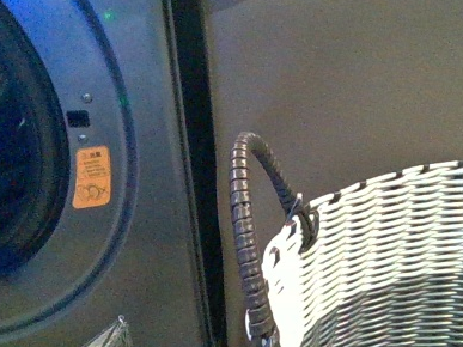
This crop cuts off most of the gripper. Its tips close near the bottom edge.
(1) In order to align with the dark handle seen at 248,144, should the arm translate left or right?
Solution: left
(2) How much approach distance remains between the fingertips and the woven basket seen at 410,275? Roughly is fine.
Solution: 293 mm
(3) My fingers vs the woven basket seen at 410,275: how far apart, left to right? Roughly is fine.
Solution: right 119 mm
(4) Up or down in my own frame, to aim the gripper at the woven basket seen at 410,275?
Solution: down
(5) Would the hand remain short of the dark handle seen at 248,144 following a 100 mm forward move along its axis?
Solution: yes
